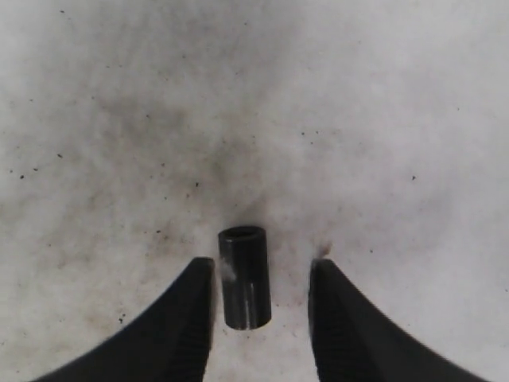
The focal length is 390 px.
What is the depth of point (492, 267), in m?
0.163
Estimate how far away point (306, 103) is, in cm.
15.1
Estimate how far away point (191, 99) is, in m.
0.149
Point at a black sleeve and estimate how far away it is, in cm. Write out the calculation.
Location: (245, 278)
Opposite edges: (241, 226), (248, 328)
Size in pixels = sqrt((248 - 241)^2 + (328 - 226)^2) = 102 px
Actual size ≈ 3.7 cm
Depth = focal length * actual size / size in pixels = 390 * 3.7 / 102 = 14.1 cm
